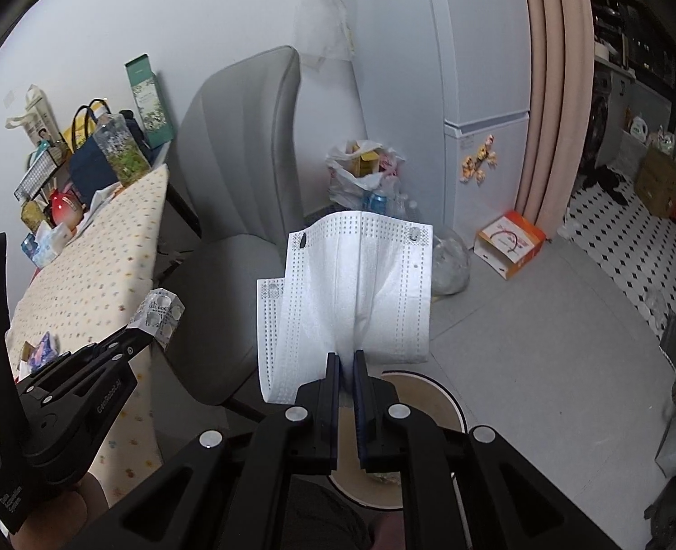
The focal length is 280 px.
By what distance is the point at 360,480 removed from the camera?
1.477 feet

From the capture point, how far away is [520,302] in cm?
89.6

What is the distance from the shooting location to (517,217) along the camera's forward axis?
1.023m

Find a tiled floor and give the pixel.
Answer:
(611,231)

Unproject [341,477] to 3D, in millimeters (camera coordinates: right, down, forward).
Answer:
(6, 349, 389)

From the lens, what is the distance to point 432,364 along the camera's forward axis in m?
0.841

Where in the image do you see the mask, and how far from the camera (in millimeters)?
[354,294], 125 millimeters

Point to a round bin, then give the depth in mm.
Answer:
[432, 396], 445 mm

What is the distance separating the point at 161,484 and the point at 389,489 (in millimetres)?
584

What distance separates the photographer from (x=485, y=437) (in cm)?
5.9

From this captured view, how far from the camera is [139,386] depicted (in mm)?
201

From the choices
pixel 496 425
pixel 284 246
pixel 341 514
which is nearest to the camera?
pixel 341 514

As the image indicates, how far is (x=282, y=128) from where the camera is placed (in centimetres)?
37.7

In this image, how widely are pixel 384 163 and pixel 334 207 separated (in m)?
0.347

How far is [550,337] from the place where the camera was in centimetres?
77.8

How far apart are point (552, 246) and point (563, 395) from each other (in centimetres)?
70.9

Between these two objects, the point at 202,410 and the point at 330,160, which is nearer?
the point at 202,410

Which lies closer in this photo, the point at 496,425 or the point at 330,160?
the point at 496,425

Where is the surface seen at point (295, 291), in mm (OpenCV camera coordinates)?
(-22, 9, 145)

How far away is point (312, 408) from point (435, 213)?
3.362 feet
